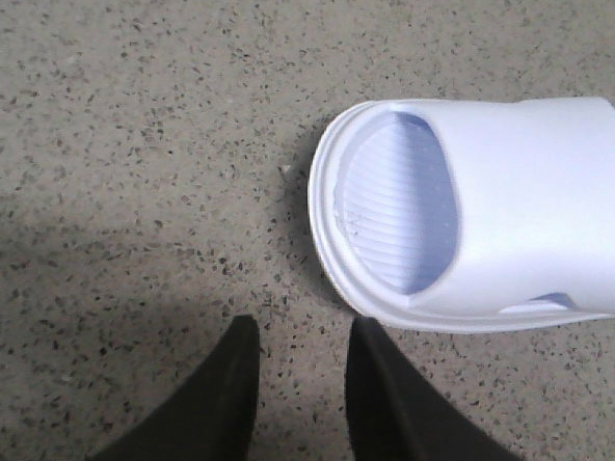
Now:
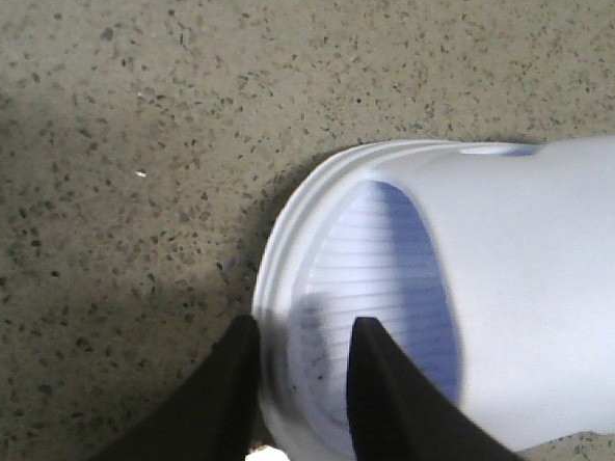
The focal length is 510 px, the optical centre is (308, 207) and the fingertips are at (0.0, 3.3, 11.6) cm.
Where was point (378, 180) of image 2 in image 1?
[400, 110]
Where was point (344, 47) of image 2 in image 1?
[377, 41]
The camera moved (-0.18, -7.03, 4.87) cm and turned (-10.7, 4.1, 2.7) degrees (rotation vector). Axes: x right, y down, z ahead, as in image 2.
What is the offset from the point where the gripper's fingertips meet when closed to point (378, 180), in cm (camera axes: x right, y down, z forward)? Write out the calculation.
In image 1: (400, 110)
Lens distortion: small
Without the rotation = (400, 110) rotated by (10.7, -4.1, -2.7) degrees = (360, 4)
Disparity in y = 4 - 180 = -176 px
Pixels from centre = 4 - 207 = -203 px
Depth = (focal length * move down - pixels from centre * move ahead) / disparity = (510 * (-7.03) - (-203) * 4.87) / (-176) = (-3585.3 - (-988.61)) / (-176) = -2596.69 / (-176) = 14.8 cm
Right of the camera = (x - centre x) * depth / focal length = (378 - 308) * 14.8 / 510 = 2.0 cm
Down from the camera = (y - centre y) * depth / focal length = (180 - 207) * 14.8 / 510 = -0.8 cm
Offset = (right, down, depth) - fingertips = (2.0, -0.8, 14.8) - (0.0, 3.3, 11.6) = (2.0, -4.1, 3.2) cm
Between the fingers? no
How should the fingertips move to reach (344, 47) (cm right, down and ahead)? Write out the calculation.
In image 1: (377, 41)
Lens distortion: small
Without the rotation = (377, 41) rotated by (10.7, -4.1, -2.7) degrees = (333, -73)
Disparity in y = -73 - 47 = -120 px
Pixels from centre = -73 - 207 = -280 px
Depth = (focal length * move down - pixels from centre * move ahead) / disparity = (510 * (-7.03) - (-280) * 4.87) / (-120) = (-3585.3 - (-1363.6)) / (-120) = -2221.7 / (-120) = 18.5 cm
Right of the camera = (x - centre x) * depth / focal length = (344 - 308) * 18.5 / 510 = 1.3 cm
Down from the camera = (y - centre y) * depth / focal length = (47 - 207) * 18.5 / 510 = -5.8 cm
Offset = (right, down, depth) - fingertips = (1.3, -5.8, 18.5) - (0.0, 3.3, 11.6) = (1.3, -9.1, 6.9) cm
Between the fingers? no
